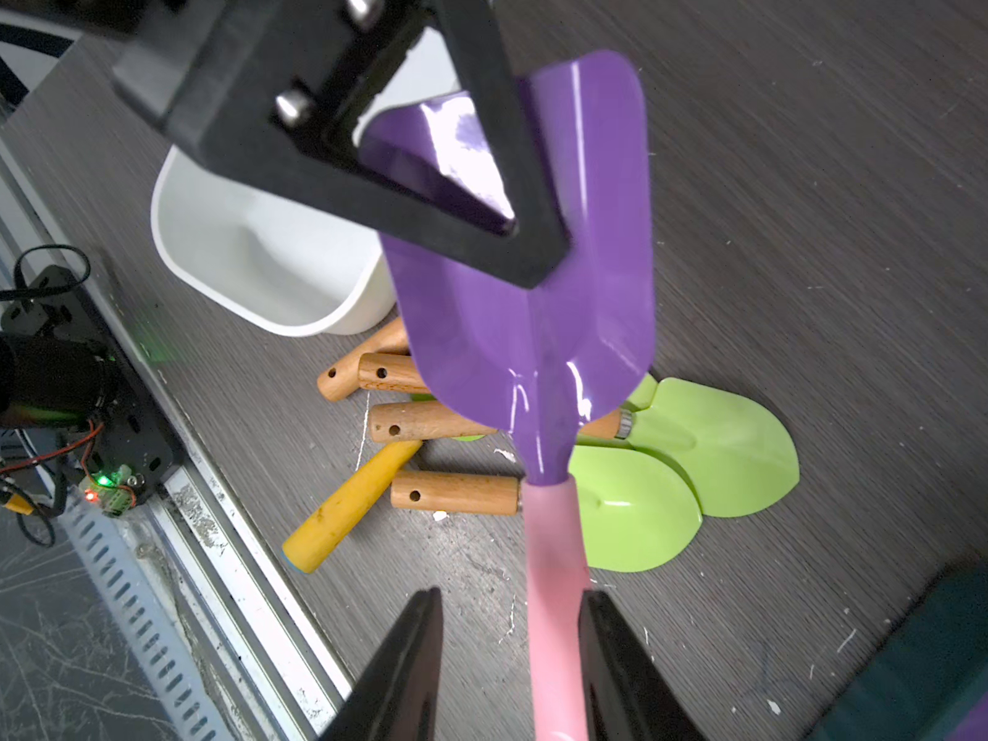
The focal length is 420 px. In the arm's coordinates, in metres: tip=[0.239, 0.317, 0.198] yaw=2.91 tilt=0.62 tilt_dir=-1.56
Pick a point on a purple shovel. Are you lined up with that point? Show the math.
Purple shovel: at (533, 361)
Where the gripper would land, going straight down: (536, 572)
Gap right in the picture ≈ 0.000 m
Gap up in the picture ≈ 0.057 m
Picture right, in the arm's axes = (cos(yaw), sin(yaw)) = (cos(2.91), sin(2.91)) = (-0.973, 0.230)
Picture up, in the arm's axes = (-sin(yaw), cos(yaw)) = (-0.230, -0.973)
Move = gap right × picture right + gap up × picture up = 0.000 × (-0.973, 0.230) + 0.057 × (-0.230, -0.973) = (-0.013, -0.055) m
Target = tip + move = (0.239, 0.317) + (-0.013, -0.055) = (0.226, 0.262) m
Length of the move = √((-0.013)² + (-0.055)²) = 0.057 m
Lined up (within 0.02 m)? 0.057 ≥ 0.02, so no
